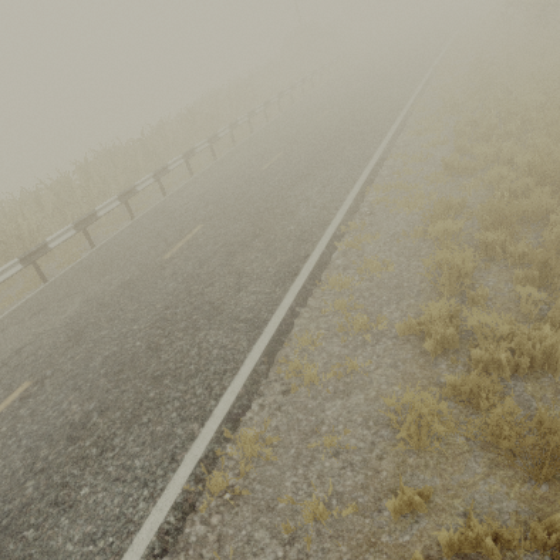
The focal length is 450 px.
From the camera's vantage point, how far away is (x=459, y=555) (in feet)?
10.7

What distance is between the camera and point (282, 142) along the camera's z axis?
1760 centimetres

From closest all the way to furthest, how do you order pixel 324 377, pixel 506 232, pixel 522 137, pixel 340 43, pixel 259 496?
pixel 259 496
pixel 324 377
pixel 506 232
pixel 522 137
pixel 340 43

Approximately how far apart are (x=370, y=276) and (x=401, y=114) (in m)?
10.9

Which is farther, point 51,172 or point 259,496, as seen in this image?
point 51,172

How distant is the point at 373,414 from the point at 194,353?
9.28 ft

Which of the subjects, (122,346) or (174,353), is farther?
(122,346)

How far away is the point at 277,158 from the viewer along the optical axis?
1554 centimetres

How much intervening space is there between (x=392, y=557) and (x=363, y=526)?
1.18 ft

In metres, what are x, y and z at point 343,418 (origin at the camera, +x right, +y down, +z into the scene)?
(0.69, 1.53, 4.84)

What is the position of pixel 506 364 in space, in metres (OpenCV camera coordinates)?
(2.29, 0.88, 4.60)

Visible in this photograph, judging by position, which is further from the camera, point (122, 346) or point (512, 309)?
point (122, 346)

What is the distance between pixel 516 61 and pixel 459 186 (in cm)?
1208

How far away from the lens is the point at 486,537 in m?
3.02

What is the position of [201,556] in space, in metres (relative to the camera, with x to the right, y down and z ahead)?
(-0.71, 2.48, 3.76)

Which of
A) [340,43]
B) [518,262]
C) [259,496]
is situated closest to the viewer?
[259,496]

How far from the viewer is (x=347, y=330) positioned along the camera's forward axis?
6305mm

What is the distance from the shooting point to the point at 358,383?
5289mm

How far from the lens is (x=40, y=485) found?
4.79 m

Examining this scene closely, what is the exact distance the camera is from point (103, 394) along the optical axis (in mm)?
6069

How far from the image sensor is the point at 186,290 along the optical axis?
27.4 feet

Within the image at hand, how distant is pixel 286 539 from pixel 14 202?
18.0m
